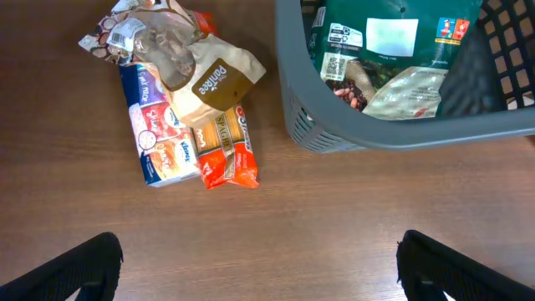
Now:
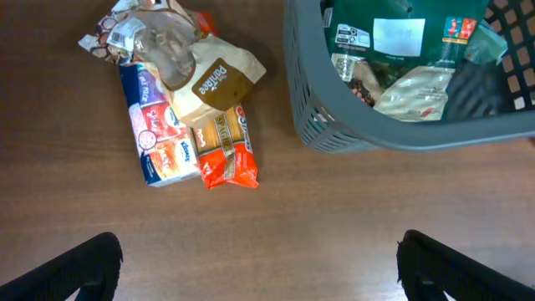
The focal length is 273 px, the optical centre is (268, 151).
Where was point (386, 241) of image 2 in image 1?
[386, 241]
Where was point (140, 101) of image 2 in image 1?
[139, 101]
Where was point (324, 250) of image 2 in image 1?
[324, 250]
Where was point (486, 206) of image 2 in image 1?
[486, 205]
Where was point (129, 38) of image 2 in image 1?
[129, 38]
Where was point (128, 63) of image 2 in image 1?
[128, 63]
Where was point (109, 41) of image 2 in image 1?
[109, 41]
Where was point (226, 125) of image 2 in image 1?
[226, 125]
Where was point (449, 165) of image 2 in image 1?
[449, 165]
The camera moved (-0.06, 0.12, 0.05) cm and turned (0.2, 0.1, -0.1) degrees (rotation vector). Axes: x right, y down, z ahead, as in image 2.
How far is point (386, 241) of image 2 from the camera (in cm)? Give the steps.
Same point in image 1: (386, 241)
Lens distortion: small
Corrected for the turn = (386, 241) rotated by (-0.2, -0.1, 0.1) degrees = (385, 242)
Shift in x = 385 − 386 = -1 px, too small to triangulate
Depth ≈ 42.3 cm
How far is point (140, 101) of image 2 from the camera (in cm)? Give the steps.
Same point in image 1: (139, 101)
Lens distortion: small
Corrected for the turn = (139, 101) rotated by (-0.2, -0.1, 0.1) degrees = (139, 102)
Shift in x = 139 − 140 = -1 px, too small to triangulate
Depth ≈ 37.7 cm
